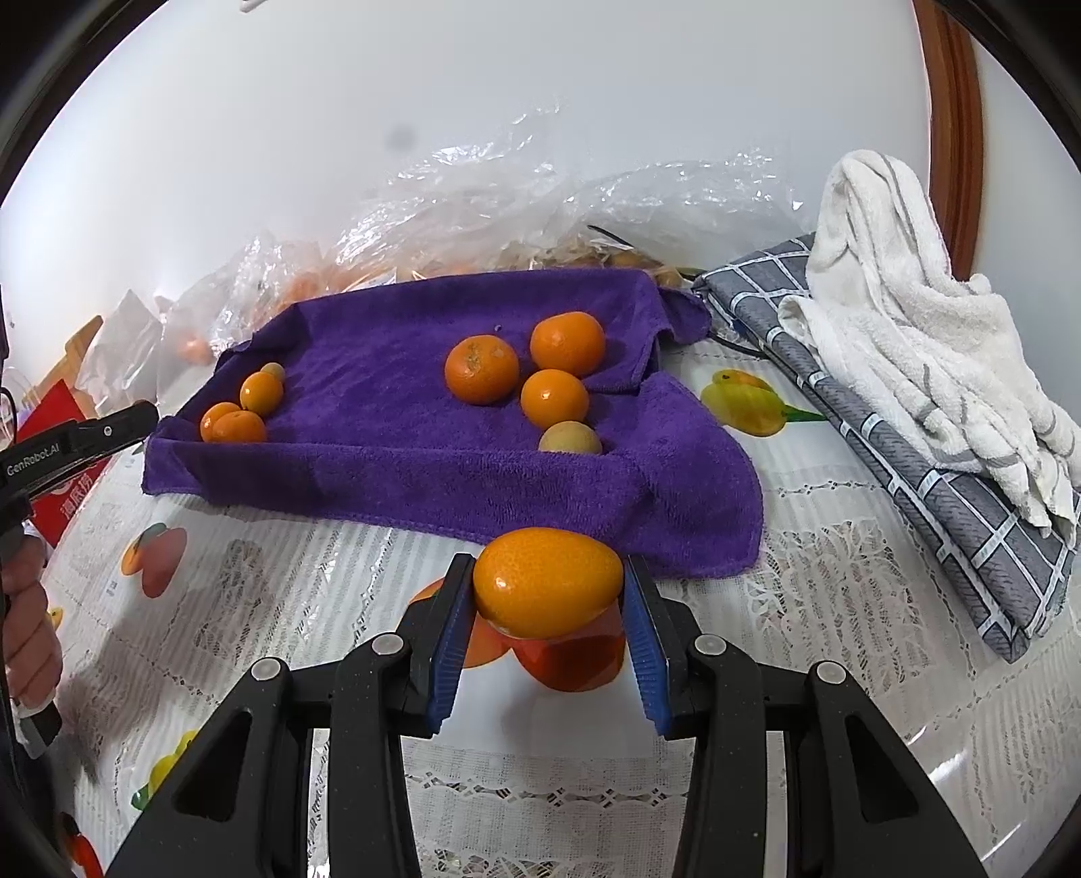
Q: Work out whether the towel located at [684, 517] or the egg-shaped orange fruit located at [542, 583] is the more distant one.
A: the towel
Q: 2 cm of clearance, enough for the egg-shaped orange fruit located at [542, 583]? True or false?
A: false
